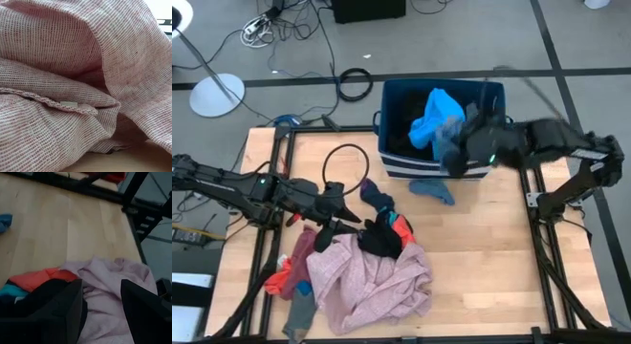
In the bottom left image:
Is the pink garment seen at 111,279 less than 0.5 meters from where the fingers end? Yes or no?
yes
